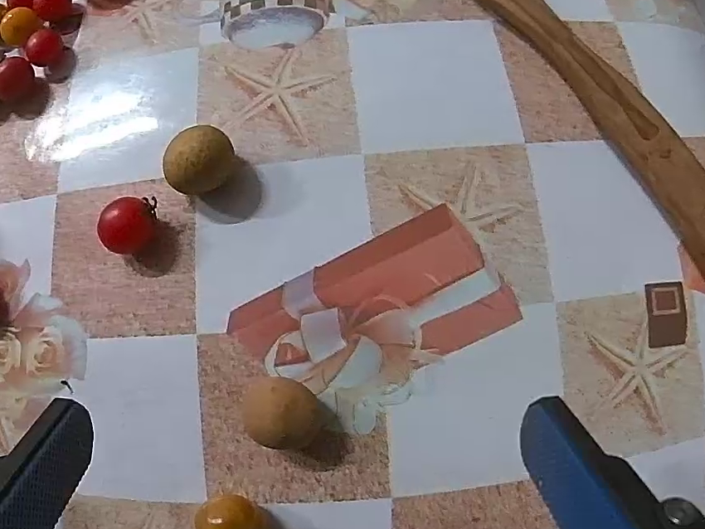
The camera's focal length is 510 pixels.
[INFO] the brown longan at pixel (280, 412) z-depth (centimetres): 15
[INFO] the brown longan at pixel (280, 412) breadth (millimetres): 25
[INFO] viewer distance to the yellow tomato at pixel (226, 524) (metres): 0.15
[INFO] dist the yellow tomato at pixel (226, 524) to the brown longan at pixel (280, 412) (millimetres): 43
